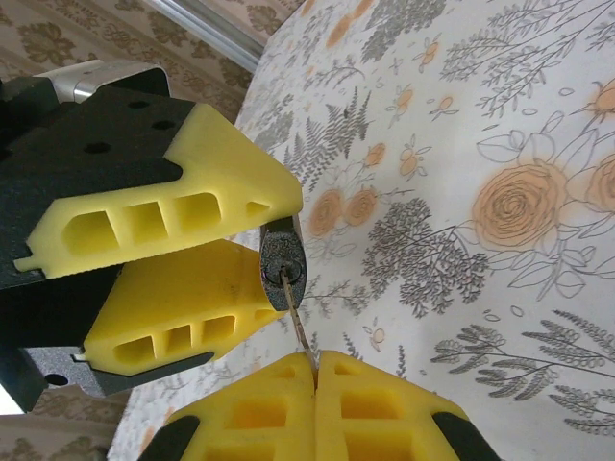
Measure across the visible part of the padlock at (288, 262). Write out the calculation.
Actual span ≈ 1.2 cm
Edges: (262, 267), (305, 260)
Span in the image = √((305 - 262)² + (267 - 260)²) = 44 px
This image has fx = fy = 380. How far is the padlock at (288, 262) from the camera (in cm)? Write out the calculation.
Depth = focal length · actual span / span in the image = 380 · 1.2 / 44 = 10.4 cm
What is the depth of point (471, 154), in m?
0.192
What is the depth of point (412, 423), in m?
0.062
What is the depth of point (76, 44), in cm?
58.4
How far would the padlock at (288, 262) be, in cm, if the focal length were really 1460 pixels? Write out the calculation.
Depth = focal length · actual span / span in the image = 1460 · 1.2 / 44 = 39.8 cm
